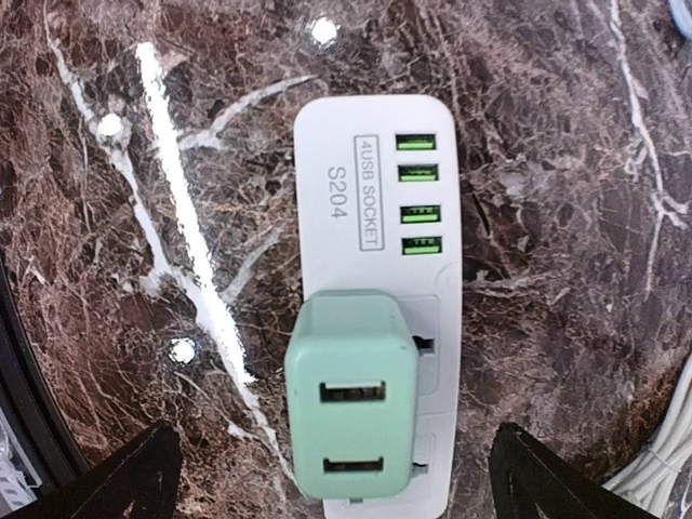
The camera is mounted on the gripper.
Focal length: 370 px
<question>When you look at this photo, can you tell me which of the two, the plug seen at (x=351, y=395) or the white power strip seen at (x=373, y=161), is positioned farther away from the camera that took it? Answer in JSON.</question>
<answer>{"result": "white power strip"}</answer>
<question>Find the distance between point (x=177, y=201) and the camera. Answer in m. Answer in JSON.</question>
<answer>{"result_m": 0.137}</answer>
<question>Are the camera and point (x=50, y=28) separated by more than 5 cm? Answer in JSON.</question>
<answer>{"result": true}</answer>
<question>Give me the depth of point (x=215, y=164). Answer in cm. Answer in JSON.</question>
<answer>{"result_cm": 13.5}</answer>
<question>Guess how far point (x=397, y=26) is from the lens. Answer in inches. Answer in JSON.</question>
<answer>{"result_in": 5.0}</answer>
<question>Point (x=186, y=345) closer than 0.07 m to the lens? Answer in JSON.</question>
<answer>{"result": false}</answer>
